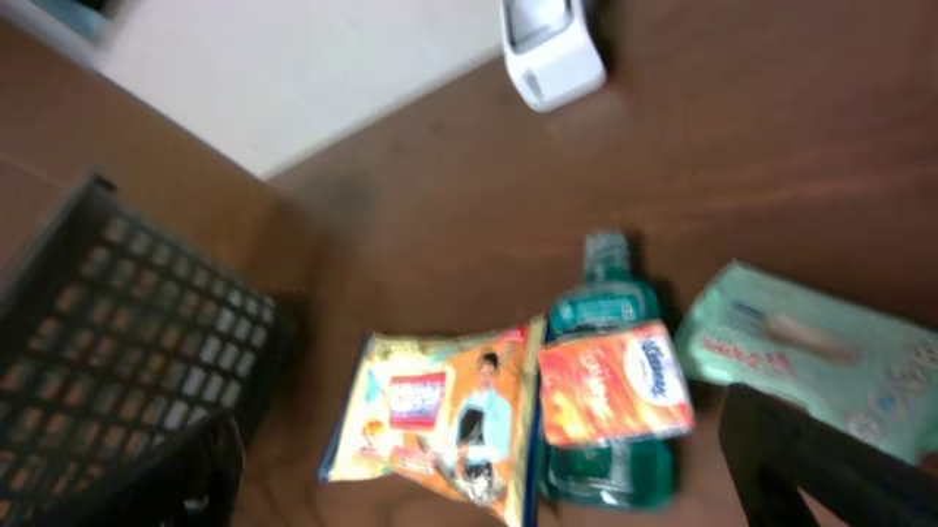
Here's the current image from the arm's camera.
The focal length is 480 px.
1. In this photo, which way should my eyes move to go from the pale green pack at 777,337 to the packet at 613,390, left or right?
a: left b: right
a: left
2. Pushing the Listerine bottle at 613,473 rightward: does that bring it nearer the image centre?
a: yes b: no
b: no
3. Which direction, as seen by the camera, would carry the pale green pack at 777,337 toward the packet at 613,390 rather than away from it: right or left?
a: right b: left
b: left
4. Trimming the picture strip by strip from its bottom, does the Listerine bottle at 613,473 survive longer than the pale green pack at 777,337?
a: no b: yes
a: no
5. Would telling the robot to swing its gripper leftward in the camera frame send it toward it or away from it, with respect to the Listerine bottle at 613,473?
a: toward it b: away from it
b: away from it
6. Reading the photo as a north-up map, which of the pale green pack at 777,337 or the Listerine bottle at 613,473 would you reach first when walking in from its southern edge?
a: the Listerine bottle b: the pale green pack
a: the Listerine bottle
